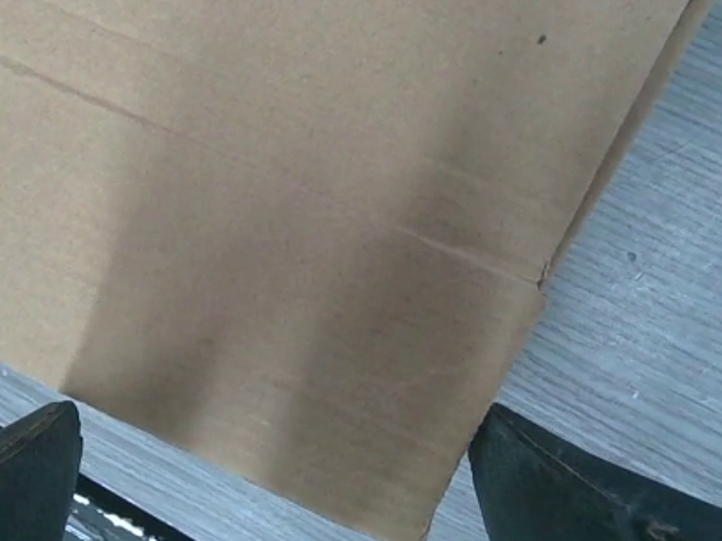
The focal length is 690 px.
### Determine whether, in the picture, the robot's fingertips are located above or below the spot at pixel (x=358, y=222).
Below.

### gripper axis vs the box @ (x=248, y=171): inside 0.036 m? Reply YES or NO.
NO.

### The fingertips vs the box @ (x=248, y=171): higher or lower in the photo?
Lower.

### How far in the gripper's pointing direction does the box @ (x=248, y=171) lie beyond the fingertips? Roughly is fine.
2 cm.

